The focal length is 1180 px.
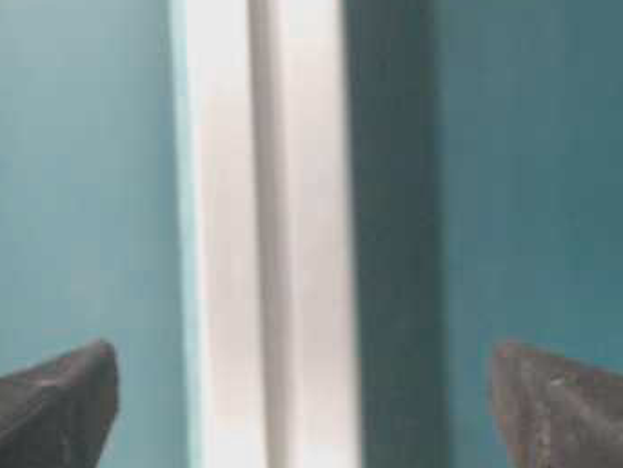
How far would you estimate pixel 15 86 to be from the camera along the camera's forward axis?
0.284 meters

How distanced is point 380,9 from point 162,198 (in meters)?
0.067

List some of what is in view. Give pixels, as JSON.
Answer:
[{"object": "rail", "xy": [267, 318]}]

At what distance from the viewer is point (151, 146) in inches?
11.14

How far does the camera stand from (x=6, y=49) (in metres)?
0.284

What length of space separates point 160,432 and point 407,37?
4.31 inches

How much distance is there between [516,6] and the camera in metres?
0.277

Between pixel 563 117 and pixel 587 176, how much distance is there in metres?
0.015

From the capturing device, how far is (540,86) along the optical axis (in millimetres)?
279

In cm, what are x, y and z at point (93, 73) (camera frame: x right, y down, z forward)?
(-5.2, -3.8, 28.4)

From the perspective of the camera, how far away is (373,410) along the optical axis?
0.274 metres

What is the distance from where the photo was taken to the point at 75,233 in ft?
0.929

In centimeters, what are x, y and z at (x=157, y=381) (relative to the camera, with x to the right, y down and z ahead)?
(-3.7, 3.5, 28.0)

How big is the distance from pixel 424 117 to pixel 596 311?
0.199 ft

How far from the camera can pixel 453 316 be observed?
0.278 metres
